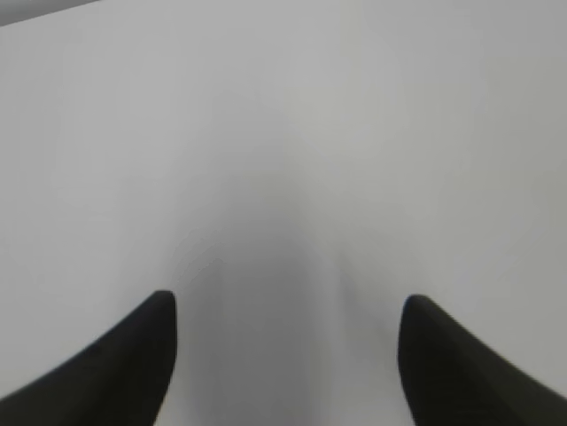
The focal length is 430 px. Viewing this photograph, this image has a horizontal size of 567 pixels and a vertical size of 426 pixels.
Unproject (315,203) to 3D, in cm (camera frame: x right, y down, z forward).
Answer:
(2.0, 0.3, 26.8)

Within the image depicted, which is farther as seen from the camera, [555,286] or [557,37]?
[557,37]

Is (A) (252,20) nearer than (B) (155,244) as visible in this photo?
No

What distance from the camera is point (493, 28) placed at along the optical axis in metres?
0.310

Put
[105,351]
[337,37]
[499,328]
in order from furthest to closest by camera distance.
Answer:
[337,37], [499,328], [105,351]

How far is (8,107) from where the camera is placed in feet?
1.148

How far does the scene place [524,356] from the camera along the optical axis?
21.3cm

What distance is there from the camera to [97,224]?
285 mm

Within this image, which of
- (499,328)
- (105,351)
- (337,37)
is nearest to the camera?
(105,351)

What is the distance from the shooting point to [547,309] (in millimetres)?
220

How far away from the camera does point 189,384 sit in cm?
23.0

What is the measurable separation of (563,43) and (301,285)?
239mm

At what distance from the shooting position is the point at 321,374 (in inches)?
8.76

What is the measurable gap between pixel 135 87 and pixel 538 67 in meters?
0.287

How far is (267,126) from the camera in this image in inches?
11.88

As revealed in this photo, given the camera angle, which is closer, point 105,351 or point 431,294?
point 105,351

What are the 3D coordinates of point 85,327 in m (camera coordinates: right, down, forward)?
(-0.114, 0.075, 0.254)

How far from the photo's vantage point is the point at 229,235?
26.7 centimetres

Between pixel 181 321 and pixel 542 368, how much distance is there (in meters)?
0.185

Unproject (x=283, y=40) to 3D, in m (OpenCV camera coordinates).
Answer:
(0.000, -0.122, 0.338)

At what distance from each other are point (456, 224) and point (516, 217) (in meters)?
0.032

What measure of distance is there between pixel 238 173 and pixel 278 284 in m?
0.081

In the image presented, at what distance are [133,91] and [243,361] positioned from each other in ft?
0.720
